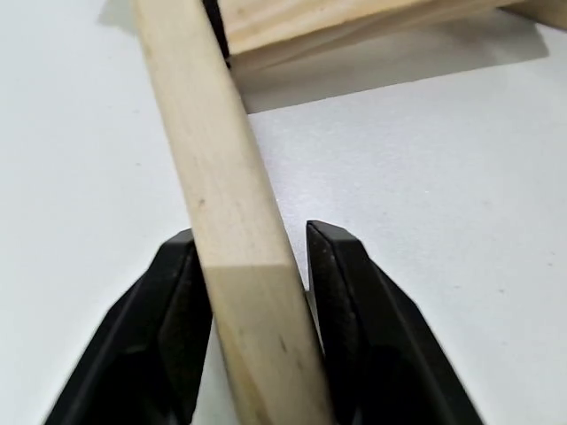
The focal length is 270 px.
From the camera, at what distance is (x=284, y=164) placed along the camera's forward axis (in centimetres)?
11.3

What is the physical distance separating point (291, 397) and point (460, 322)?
0.227ft

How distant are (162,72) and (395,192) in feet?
0.314

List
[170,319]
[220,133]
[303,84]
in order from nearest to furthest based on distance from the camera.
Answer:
[170,319] → [220,133] → [303,84]

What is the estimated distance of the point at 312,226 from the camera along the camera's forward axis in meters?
0.089

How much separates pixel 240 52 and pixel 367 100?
5.8 centimetres

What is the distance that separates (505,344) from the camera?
0.092m

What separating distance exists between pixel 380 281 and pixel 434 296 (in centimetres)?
5.1

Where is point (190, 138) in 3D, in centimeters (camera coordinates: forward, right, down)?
(8.3, -2.7, -2.6)

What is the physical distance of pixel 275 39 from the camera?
0.098m

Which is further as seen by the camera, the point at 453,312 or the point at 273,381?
the point at 453,312

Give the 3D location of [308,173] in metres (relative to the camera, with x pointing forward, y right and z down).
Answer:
(0.112, 0.012, -0.020)

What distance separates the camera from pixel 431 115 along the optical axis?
0.388 ft

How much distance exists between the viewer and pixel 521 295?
0.317 feet

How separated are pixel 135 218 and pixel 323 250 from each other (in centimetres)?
7.6

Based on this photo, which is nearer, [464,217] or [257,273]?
[257,273]

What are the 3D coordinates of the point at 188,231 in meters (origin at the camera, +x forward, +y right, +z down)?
(0.084, -0.029, 0.003)

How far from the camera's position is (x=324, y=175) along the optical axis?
4.38 inches

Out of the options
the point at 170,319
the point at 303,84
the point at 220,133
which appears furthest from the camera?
the point at 303,84

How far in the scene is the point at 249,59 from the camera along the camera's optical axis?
10.3cm

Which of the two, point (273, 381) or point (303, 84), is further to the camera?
point (303, 84)

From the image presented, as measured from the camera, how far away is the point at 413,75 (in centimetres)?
12.4
